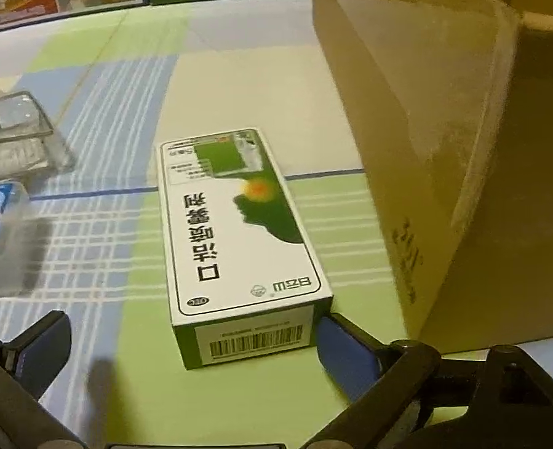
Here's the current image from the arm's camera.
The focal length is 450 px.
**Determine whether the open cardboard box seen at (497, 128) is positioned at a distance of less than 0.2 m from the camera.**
Yep.

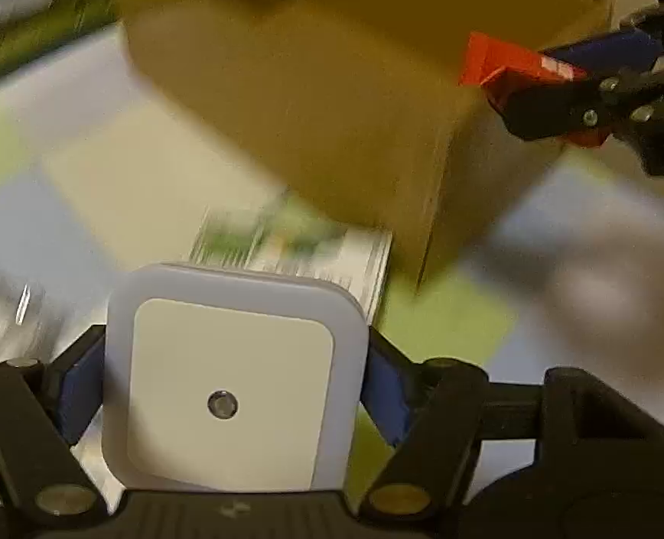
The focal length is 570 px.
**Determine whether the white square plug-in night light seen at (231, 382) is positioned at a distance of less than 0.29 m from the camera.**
Yep.

